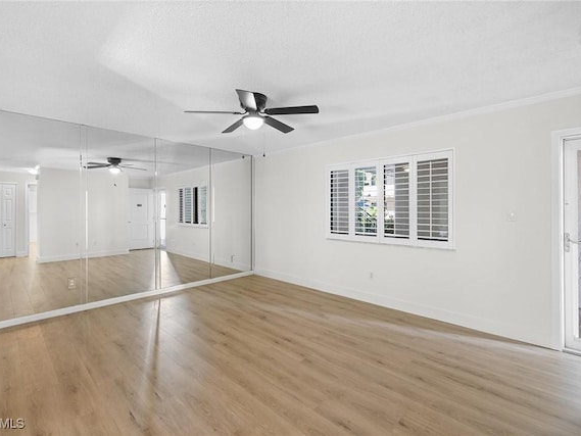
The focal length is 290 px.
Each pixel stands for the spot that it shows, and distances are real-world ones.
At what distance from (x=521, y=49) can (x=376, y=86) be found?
3.53ft

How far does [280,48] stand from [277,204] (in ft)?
12.4

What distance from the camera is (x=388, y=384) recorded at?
2.36 metres

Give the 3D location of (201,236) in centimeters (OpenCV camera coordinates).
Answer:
(-169, 35, 549)

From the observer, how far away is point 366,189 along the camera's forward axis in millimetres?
4496

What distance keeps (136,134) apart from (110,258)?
192cm

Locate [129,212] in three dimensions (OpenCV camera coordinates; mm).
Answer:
(-2578, -81, 4585)

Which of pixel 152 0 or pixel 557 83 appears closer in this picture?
pixel 152 0

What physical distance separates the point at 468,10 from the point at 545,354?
3.12m

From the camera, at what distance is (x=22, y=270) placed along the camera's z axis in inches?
154

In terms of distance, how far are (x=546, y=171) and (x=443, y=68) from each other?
5.31 feet

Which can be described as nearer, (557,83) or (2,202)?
(557,83)

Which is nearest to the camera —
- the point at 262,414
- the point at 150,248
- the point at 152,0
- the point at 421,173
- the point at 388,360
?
the point at 152,0

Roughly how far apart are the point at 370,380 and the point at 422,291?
6.18ft

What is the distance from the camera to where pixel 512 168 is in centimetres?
327

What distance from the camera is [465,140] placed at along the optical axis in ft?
11.7

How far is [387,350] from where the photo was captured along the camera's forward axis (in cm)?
293

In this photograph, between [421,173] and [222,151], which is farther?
[222,151]

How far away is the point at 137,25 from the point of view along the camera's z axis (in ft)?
6.12

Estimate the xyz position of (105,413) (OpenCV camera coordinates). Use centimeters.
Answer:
(-125, 132, 194)

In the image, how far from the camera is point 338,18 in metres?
1.85

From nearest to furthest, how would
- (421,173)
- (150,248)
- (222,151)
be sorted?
(421,173) → (150,248) → (222,151)

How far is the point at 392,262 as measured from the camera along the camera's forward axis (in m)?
4.19
